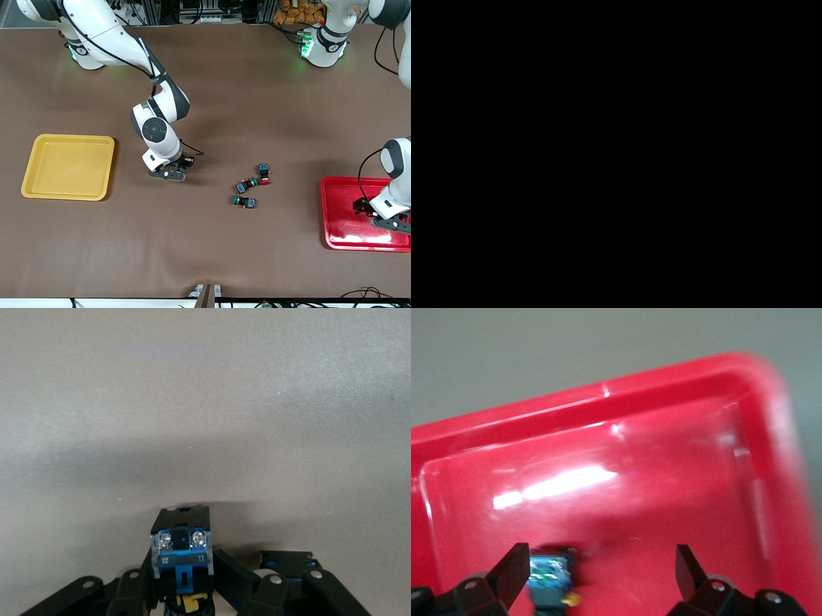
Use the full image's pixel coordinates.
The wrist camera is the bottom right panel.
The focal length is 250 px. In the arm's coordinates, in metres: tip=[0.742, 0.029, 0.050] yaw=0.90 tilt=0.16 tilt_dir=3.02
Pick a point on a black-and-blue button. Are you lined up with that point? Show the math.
Black-and-blue button: at (548, 578)
Where the gripper would land: (611, 539)
Error right in the picture ≈ -0.046 m
Error up in the picture ≈ -0.022 m
Picture right, in the arm's axes = (cos(yaw), sin(yaw)) = (cos(0.90), sin(0.90)) = (0.622, 0.783)
Picture up, in the arm's axes = (-sin(yaw), cos(yaw)) = (-0.783, 0.622)
Move = error right × picture right + error up × picture up = -0.046 × (0.622, 0.783) + (-0.022) × (-0.783, 0.622) = (-0.011, -0.050) m
New position = tip + move = (0.742, 0.029) + (-0.011, -0.050) = (0.731, -0.021) m
Distance to move = √((-0.011)² + (-0.050)²) = 0.051 m
Lined up (within 0.02 m)? 0.051 ≥ 0.02, so no
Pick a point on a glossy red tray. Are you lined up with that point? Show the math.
Glossy red tray: at (667, 469)
Where the gripper would land: (611, 539)
Error right in the picture ≈ 0.050 m
Error up in the picture ≈ 0.060 m
Picture right, in the arm's axes = (cos(yaw), sin(yaw)) = (cos(0.90), sin(0.90)) = (0.622, 0.783)
Picture up, in the arm's axes = (-sin(yaw), cos(yaw)) = (-0.783, 0.622)
Move = error right × picture right + error up × picture up = 0.050 × (0.622, 0.783) + 0.060 × (-0.783, 0.622) = (-0.016, 0.076) m
New position = tip + move = (0.742, 0.029) + (-0.016, 0.076) = (0.726, 0.105) m
Distance to move = √((-0.016)² + 0.076²) = 0.078 m
Lined up (within 0.02 m)? 0.078 ≥ 0.02, so no
